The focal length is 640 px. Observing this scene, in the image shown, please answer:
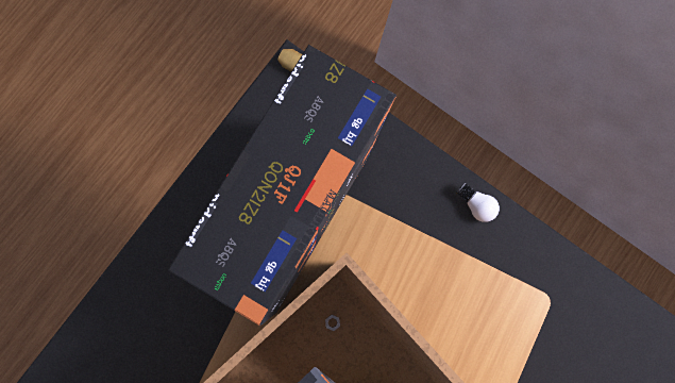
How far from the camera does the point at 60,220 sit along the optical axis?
4.335ft

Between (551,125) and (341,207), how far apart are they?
2.139 feet

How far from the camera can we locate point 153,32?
4.565ft

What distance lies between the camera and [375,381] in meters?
0.587

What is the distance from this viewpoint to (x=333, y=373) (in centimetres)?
58.7

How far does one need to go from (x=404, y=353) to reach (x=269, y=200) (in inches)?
10.44

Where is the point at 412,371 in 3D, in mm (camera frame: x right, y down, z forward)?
(69, 165, 590)

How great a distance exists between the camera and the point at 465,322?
60.2cm

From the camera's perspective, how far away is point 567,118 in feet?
3.534

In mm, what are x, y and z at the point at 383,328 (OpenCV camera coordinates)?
(42, 126, 595)

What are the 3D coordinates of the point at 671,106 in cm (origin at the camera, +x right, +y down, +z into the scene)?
(44.5, -11.3, 86.8)

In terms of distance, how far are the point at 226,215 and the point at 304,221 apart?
0.048 m

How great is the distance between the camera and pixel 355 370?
0.588 meters

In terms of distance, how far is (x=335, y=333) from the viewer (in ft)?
1.943

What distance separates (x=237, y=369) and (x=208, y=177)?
181 mm

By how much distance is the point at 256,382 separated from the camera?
582 millimetres

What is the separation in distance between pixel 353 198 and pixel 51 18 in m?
1.071
